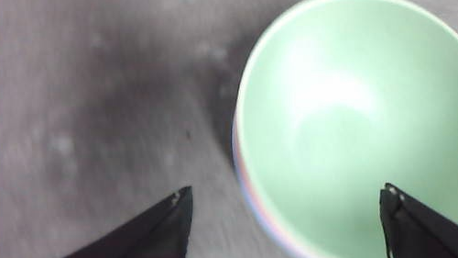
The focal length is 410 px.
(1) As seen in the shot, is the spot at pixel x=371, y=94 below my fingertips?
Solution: no
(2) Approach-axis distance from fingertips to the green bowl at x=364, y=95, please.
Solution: 18 cm
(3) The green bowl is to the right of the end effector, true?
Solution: yes
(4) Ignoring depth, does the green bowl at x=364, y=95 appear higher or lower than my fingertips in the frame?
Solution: higher
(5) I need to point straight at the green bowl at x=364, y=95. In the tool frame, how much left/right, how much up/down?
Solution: 6 cm to the right, then 2 cm down
